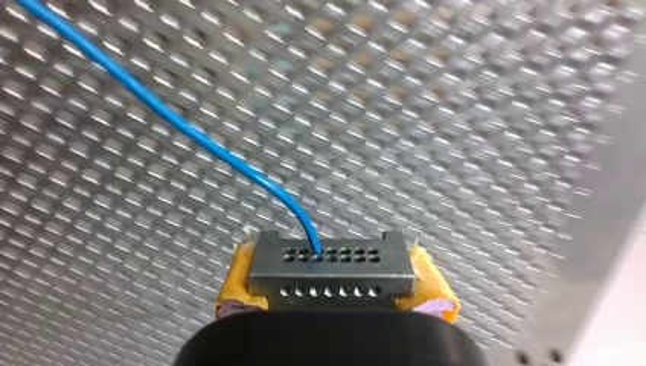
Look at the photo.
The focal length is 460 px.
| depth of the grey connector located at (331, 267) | 113mm |
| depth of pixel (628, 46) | 237mm |
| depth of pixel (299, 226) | 311mm |
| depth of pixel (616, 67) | 245mm |
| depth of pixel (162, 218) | 304mm |
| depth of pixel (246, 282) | 116mm |
